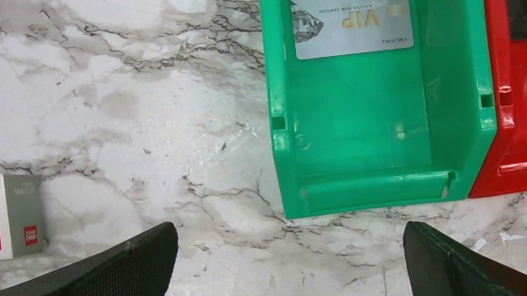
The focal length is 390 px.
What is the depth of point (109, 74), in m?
0.281
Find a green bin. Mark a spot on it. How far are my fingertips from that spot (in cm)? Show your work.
Where the fingertips would meet: at (290, 230), depth ≈ 14.9 cm
Green bin: at (378, 73), depth ≈ 28.5 cm
Forward = object depth − fingertip depth = 28.5 − 14.9 = 13.6 cm
Right of the fingertips ≈ 5.7 cm
Down from the fingertips ≈ -9.7 cm
Distance = √(forward² + right² + down²) = √(13.6² + 5.7² + (-9.7)²) = 17.7 cm
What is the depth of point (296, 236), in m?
0.285
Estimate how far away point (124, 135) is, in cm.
28.1
